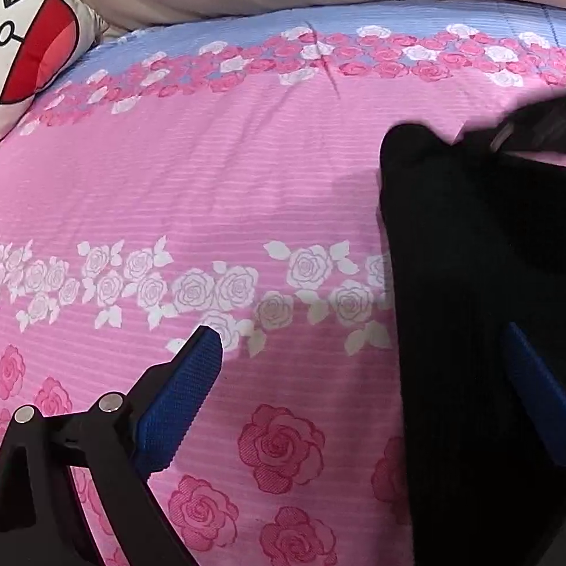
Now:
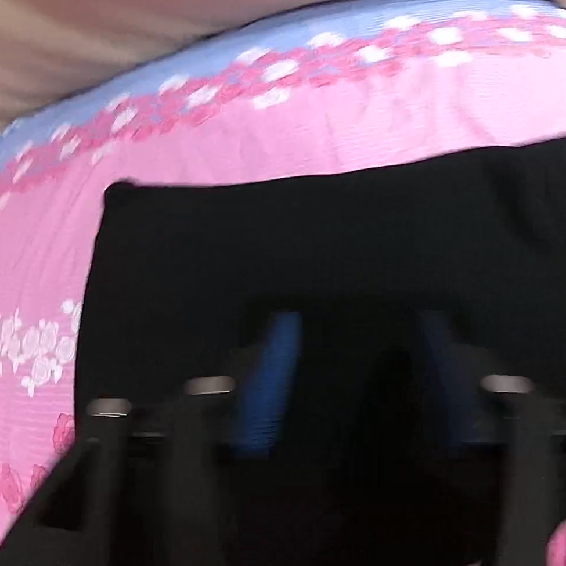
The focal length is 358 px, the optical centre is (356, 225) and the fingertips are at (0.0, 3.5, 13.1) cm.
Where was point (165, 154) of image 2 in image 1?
[400, 98]
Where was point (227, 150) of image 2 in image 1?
[482, 116]
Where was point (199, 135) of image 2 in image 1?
[437, 91]
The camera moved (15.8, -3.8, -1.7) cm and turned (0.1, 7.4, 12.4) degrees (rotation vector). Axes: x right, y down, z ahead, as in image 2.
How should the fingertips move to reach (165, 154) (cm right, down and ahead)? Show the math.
Same point in image 1: (400, 98)
Lens distortion: too large to triangulate
Depth ~ 29.6 cm
Right of the camera ~ -17.9 cm
Down from the camera ~ -6.7 cm
From the fingertips = (right, down, depth) - fingertips = (-17.9, -6.7, 29.6) - (0.0, 3.5, 13.1) = (-17.9, -10.2, 16.5) cm
Between the fingers? no
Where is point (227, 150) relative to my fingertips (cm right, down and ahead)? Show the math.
Same point in image 1: (482, 116)
Lens distortion: too large to triangulate
Depth ~ 28.9 cm
Right of the camera ~ -11.1 cm
Down from the camera ~ -6.5 cm
From the fingertips = (right, down, depth) - fingertips = (-11.1, -6.5, 28.9) - (0.0, 3.5, 13.1) = (-11.1, -10.0, 15.8) cm
Between the fingers? no
